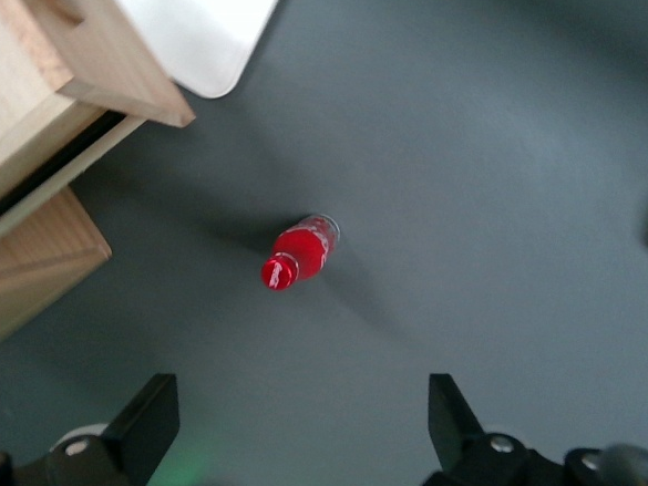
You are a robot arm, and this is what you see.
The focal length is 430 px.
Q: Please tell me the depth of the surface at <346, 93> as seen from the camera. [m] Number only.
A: 0.495
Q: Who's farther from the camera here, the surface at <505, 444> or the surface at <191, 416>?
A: surface at <191, 416>
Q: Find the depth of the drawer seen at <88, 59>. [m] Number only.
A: 0.230
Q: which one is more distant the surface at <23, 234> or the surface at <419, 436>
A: surface at <419, 436>
